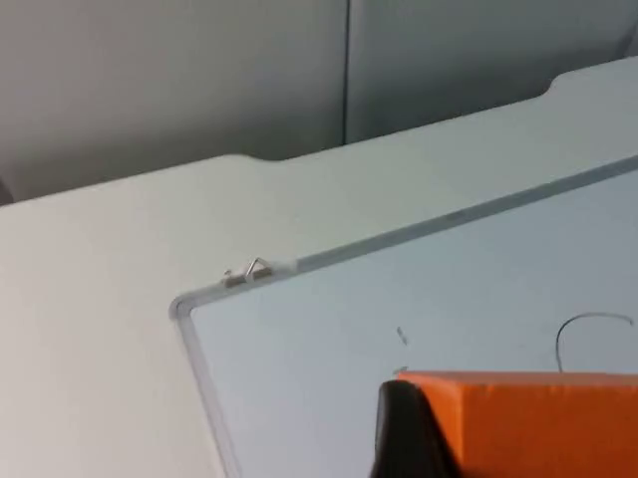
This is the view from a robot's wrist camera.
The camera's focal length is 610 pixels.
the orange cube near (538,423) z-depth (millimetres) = 90
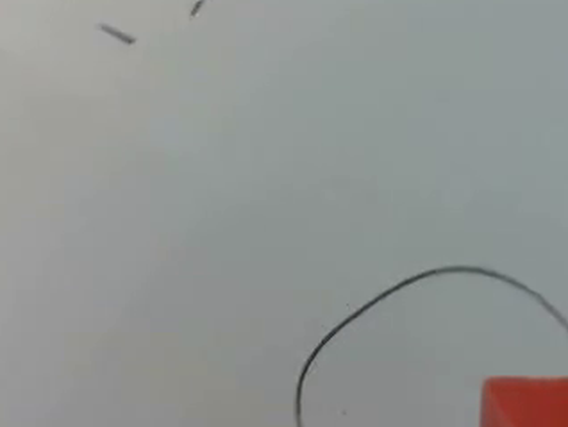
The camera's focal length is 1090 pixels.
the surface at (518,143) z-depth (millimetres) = 391
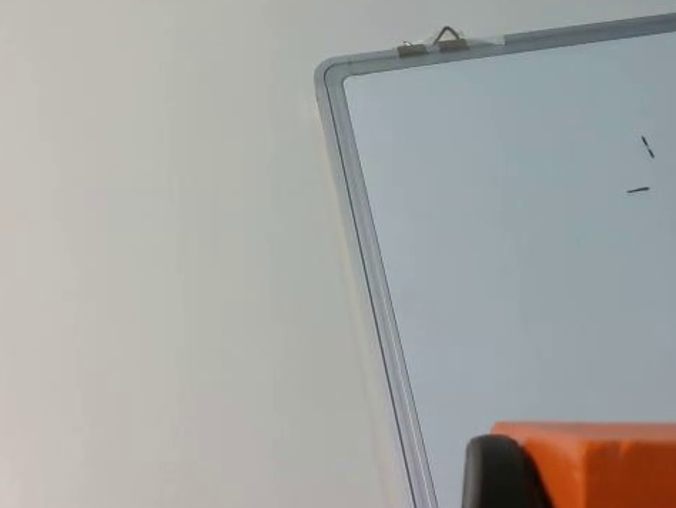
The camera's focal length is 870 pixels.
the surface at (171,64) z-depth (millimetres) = 571
